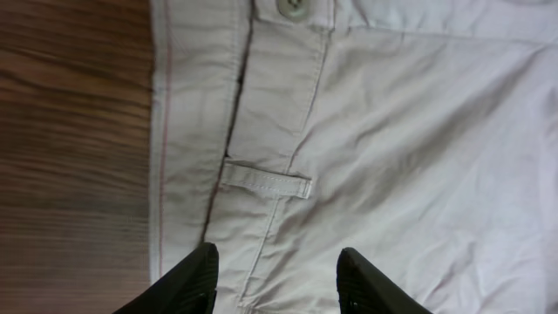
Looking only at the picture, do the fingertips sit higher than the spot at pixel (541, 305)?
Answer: Yes.
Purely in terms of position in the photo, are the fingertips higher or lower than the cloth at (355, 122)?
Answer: Lower.
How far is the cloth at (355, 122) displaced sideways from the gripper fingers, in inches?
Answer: Right by 1.9 inches.
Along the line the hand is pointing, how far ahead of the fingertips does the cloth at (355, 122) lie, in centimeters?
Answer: About 10.3 centimeters.
